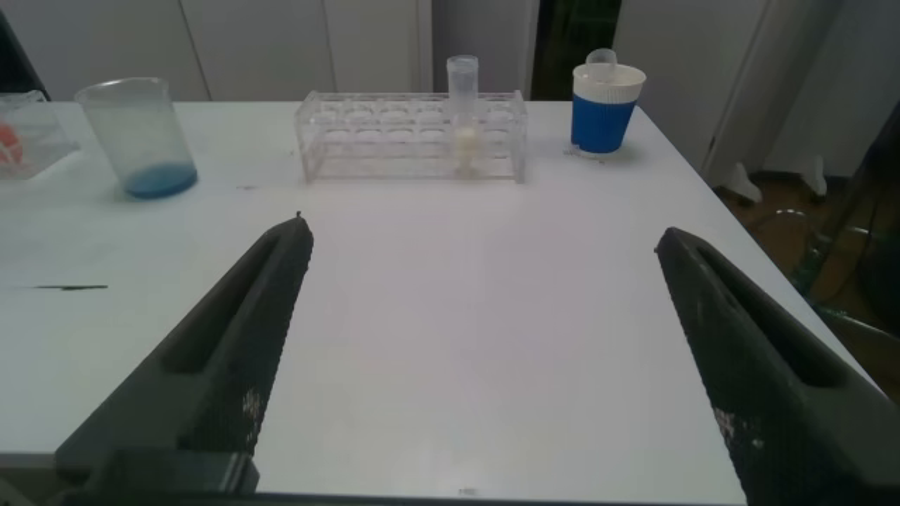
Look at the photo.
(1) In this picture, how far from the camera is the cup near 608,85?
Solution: 47.8 centimeters
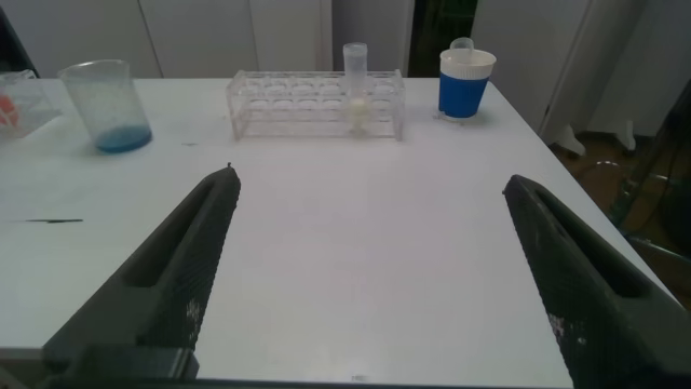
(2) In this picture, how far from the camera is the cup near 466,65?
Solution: 47.8 centimeters
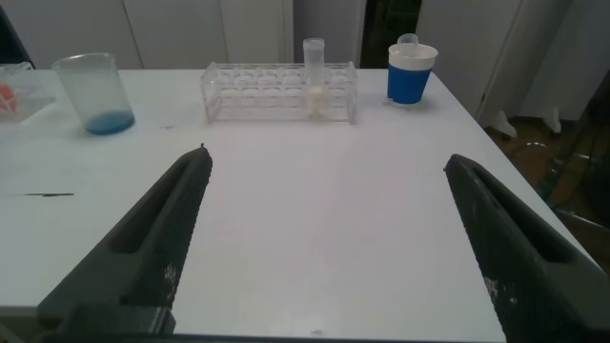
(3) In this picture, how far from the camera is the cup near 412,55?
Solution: 50.1 centimeters
